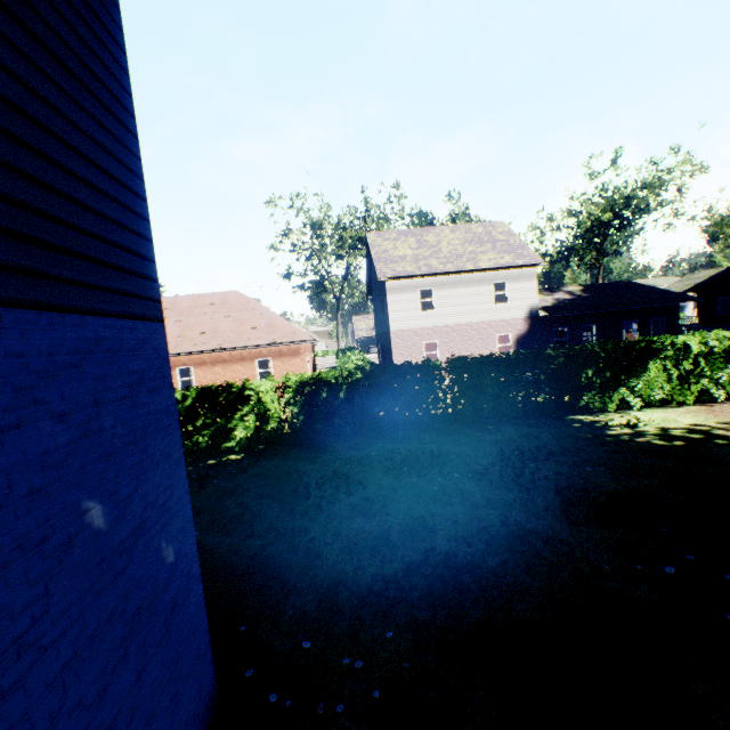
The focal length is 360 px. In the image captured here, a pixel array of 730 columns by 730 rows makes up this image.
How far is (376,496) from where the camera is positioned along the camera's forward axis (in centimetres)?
737

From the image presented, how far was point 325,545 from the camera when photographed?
5785 millimetres

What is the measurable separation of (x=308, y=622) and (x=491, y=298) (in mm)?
23391

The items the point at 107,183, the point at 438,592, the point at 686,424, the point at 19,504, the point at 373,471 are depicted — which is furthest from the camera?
the point at 686,424

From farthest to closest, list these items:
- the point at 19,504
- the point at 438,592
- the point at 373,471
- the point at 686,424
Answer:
the point at 686,424
the point at 373,471
the point at 438,592
the point at 19,504

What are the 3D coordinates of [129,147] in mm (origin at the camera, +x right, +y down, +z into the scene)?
(-1858, -1714, 2879)

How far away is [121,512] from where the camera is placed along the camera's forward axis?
7.57 feet

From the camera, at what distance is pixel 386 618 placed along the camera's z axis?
4168 millimetres

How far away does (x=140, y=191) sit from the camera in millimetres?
2986

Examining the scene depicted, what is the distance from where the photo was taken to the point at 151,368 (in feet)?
9.34

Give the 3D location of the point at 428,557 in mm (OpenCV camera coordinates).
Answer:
(906, 2752, 5227)

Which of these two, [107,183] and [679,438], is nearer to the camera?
[107,183]

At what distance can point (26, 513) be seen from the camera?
1650 millimetres

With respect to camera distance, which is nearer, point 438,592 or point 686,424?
point 438,592

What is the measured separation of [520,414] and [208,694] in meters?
10.5

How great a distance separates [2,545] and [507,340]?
30.9m

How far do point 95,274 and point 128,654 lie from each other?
7.73 feet

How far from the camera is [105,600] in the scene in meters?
2.09

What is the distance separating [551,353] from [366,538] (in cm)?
874

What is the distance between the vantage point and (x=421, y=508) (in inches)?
264

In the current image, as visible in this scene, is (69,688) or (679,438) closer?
(69,688)

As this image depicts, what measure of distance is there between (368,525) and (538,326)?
22.6 metres

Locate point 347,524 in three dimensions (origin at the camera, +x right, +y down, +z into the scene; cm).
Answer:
(-31, 279, 640)
